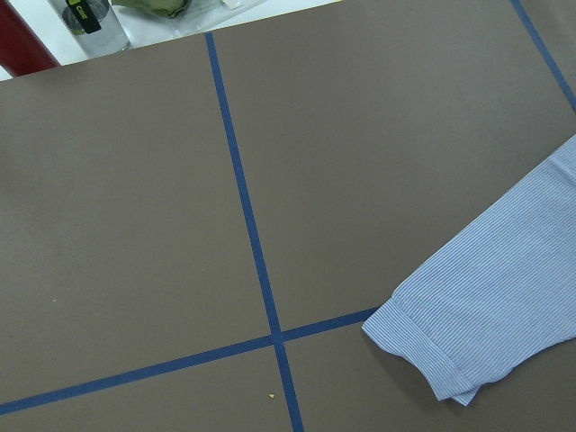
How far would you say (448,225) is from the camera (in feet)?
1.477

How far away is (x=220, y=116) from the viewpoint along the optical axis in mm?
510

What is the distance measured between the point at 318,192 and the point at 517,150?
0.761 ft

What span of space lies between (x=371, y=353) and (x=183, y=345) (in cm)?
18.8

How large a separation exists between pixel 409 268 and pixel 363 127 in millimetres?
174

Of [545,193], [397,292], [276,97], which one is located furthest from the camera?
[276,97]

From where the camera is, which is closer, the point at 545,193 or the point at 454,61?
the point at 545,193

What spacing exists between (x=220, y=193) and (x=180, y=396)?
8.43 inches

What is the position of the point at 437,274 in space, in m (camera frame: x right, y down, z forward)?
(0.154, 0.057, 0.432)

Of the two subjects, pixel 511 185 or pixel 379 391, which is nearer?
pixel 379 391

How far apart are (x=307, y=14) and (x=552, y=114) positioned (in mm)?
327

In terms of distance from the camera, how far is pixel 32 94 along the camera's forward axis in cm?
53.5

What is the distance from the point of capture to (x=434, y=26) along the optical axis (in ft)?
1.768

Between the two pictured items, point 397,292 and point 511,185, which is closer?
point 397,292

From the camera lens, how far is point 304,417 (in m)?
0.394

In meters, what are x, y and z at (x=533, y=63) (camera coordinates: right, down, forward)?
(0.301, -0.191, 0.512)

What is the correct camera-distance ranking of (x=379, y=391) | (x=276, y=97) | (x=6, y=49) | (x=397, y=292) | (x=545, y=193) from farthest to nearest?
1. (x=6, y=49)
2. (x=276, y=97)
3. (x=545, y=193)
4. (x=397, y=292)
5. (x=379, y=391)

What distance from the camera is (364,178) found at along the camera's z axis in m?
0.473

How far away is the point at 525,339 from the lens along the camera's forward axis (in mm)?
406

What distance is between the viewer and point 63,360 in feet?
1.388

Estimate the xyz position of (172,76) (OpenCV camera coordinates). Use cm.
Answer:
(-14.8, -18.0, 53.3)

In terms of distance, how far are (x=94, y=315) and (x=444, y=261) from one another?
1.208 feet

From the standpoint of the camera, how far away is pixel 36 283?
1.481 feet
